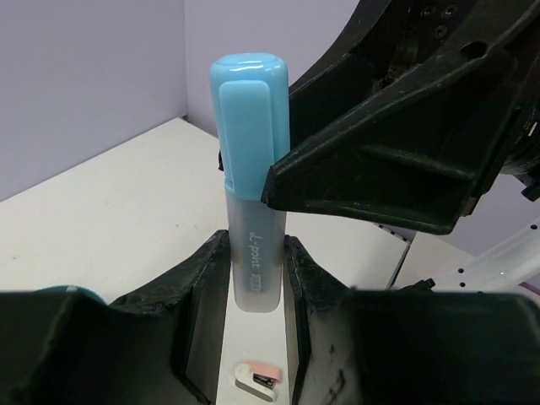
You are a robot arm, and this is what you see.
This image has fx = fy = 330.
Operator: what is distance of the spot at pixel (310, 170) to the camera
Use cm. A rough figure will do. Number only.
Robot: 10
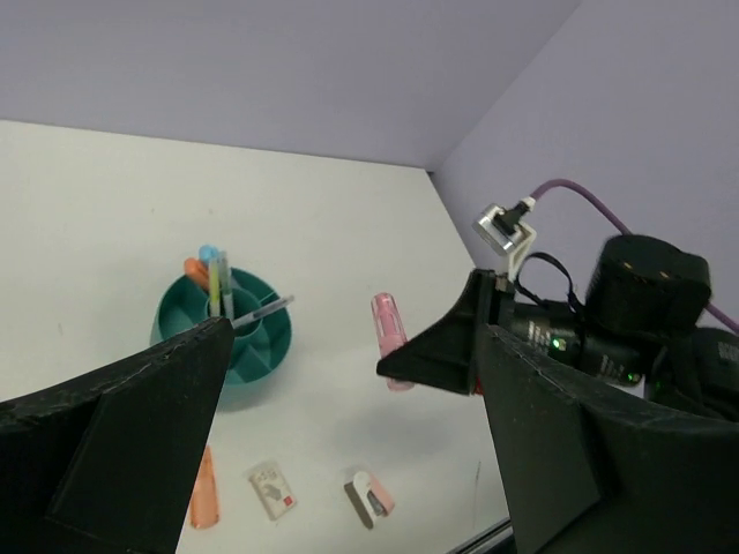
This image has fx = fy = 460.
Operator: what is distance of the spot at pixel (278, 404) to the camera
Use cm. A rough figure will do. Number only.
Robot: 58
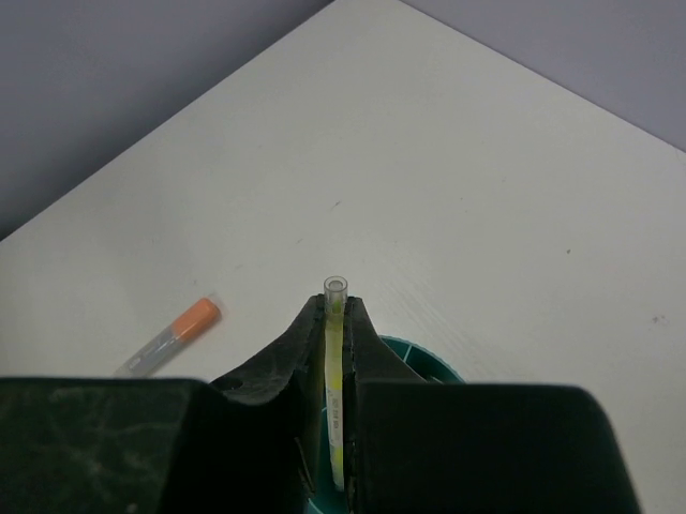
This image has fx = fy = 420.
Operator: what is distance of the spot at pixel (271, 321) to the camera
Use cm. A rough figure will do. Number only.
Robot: 40
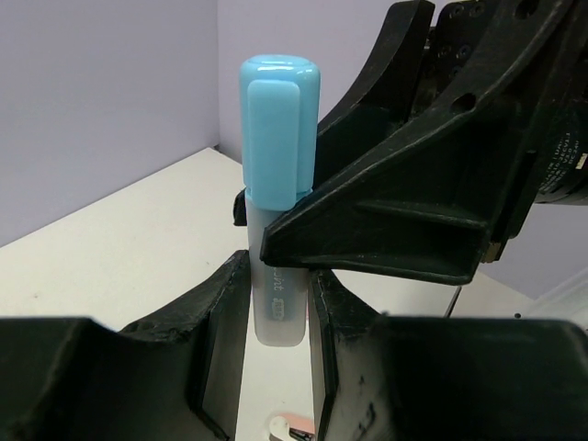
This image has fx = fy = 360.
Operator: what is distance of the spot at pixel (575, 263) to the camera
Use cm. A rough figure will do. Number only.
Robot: 62
